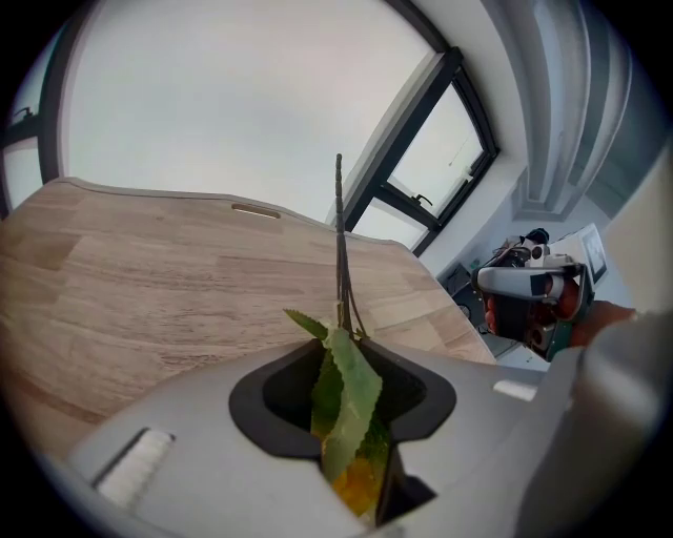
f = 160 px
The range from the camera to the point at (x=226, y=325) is 147 mm.
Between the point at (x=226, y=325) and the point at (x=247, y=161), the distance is 678 mm.
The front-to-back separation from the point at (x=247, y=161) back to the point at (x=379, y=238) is 589 mm.
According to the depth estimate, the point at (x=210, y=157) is 461 mm from the camera.
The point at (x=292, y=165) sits 622 mm from the camera.
